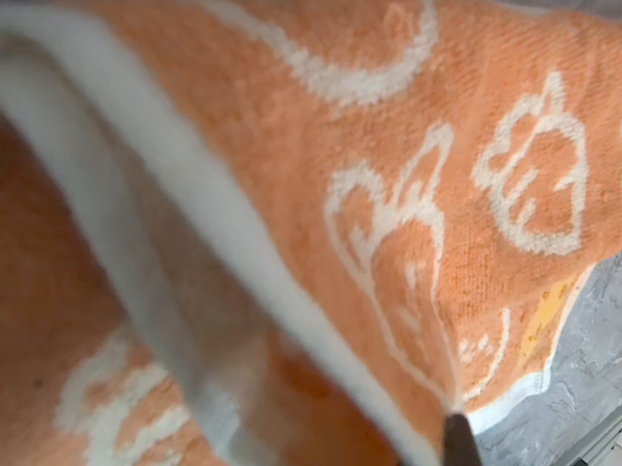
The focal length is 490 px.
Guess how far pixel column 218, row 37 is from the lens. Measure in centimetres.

7.3 centimetres.

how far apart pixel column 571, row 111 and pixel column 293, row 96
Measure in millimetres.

81 millimetres.

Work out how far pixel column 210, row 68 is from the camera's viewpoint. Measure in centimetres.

7.2 centimetres.

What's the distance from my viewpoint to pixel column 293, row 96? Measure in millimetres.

80 millimetres.

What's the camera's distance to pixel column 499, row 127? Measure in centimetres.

10.9 centimetres.

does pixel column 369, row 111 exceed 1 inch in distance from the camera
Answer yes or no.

Yes.

